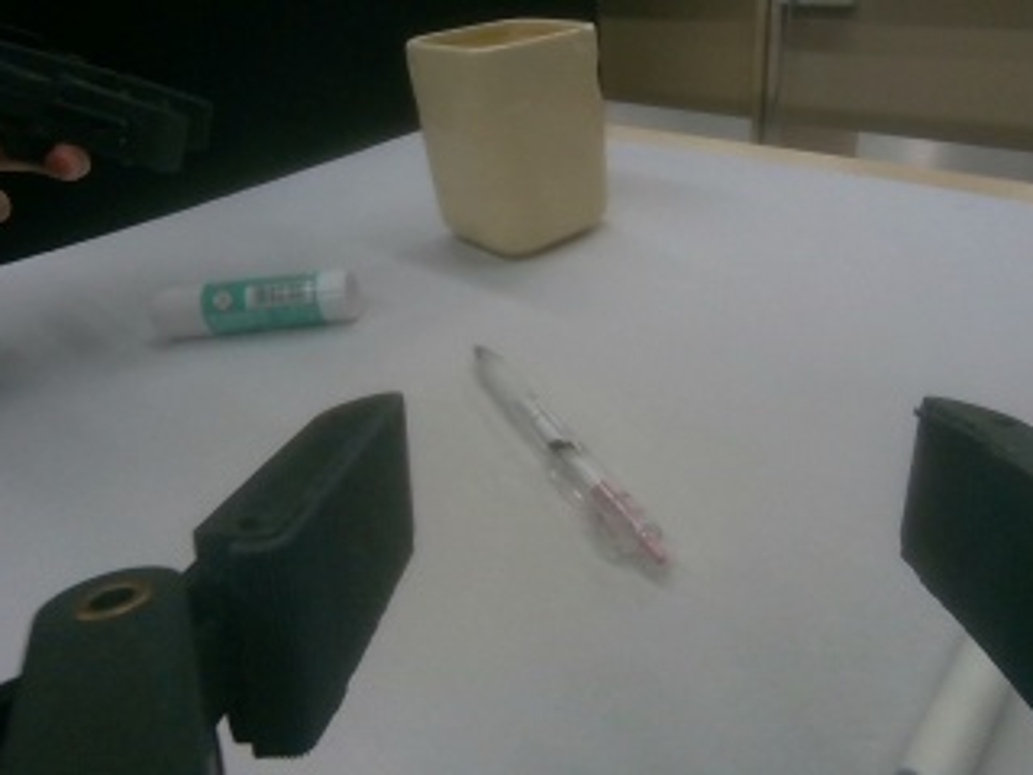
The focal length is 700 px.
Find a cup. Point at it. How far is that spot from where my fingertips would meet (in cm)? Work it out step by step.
Where the fingertips would meet: pixel (648, 428), depth ≈ 11.2 cm
Cup: pixel (501, 72), depth ≈ 34.2 cm
Forward = object depth - fingertip depth = 34.2 - 11.2 = 23.0 cm
Right of the fingertips ≈ -5.3 cm
Down from the fingertips ≈ -16.0 cm
Straight-line distance = sqrt(forward^2 + right^2 + down^2) = sqrt(23.0^2 + (-5.3)^2 + (-16.0)^2) = 28.5 cm
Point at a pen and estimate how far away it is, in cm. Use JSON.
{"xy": [602, 495], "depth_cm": 23.3}
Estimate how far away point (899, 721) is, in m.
0.165
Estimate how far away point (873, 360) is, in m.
0.289
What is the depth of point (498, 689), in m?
0.181
